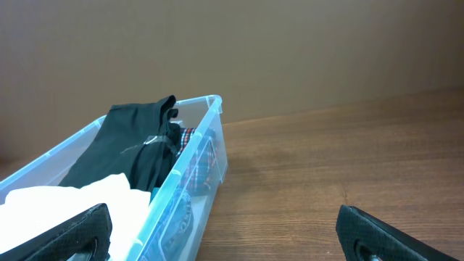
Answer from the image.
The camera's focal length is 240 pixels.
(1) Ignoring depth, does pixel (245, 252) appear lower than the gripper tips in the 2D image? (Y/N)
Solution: Y.
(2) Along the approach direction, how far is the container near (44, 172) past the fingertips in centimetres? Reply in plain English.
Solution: Along where the gripper points, the separation between its tips and the container is 22.6 cm.
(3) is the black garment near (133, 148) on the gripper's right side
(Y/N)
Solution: N.
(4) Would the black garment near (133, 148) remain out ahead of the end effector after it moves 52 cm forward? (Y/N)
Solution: N.
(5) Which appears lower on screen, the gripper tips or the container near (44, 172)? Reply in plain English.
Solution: In the image, the gripper tips appear lower than the container near (44, 172).
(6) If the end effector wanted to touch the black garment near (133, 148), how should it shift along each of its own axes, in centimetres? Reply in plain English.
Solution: The fingertips will meet the black garment near (133, 148) after a gripper-frame move of 13.5 cm to the left, 8.7 cm down and 21.0 cm forward.
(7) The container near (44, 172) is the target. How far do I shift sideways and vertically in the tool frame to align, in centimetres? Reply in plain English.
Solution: The sideways and vertical offset from the gripper's axis to the container near (44, 172) is 28.8 cm to the left and 13.9 cm down.
